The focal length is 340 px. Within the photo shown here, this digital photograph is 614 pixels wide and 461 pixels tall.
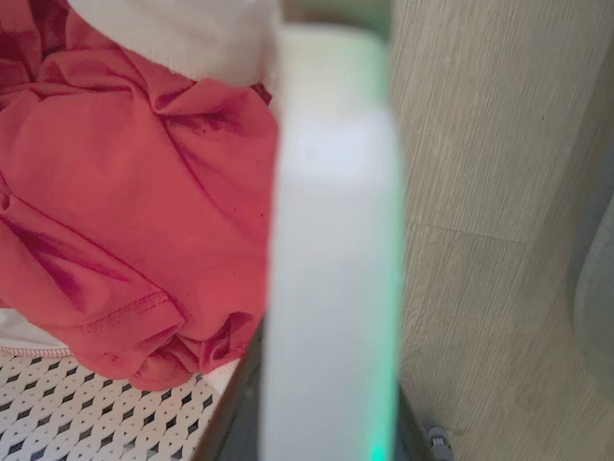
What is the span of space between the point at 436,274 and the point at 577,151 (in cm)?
17.9

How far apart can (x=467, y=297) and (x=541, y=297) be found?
77 mm

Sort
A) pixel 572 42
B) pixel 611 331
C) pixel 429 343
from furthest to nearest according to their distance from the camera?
pixel 429 343
pixel 572 42
pixel 611 331

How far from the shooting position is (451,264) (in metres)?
0.370

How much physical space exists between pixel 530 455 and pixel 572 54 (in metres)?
0.463

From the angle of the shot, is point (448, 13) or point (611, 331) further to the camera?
point (448, 13)

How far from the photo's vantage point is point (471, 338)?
0.388 metres

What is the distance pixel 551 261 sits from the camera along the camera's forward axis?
352 millimetres

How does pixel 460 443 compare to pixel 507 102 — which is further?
pixel 460 443

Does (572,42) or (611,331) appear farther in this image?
(572,42)

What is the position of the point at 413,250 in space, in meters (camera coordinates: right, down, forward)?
(0.118, 0.022, 0.374)

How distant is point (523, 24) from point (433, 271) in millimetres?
252

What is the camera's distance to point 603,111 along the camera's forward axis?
30.8 centimetres

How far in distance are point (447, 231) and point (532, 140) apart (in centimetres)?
11.8

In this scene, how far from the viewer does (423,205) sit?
360 mm

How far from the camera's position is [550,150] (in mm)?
325

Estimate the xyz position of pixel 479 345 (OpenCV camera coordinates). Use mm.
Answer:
(199, 132, 389)

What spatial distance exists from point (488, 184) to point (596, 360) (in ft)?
0.587

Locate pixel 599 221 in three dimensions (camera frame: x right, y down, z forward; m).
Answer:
(0.200, -0.006, 0.227)

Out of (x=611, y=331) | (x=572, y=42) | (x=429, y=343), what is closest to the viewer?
(x=611, y=331)

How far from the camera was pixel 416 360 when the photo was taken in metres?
0.398

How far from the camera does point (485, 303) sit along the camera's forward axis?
1.233 feet

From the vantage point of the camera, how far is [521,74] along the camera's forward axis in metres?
0.315
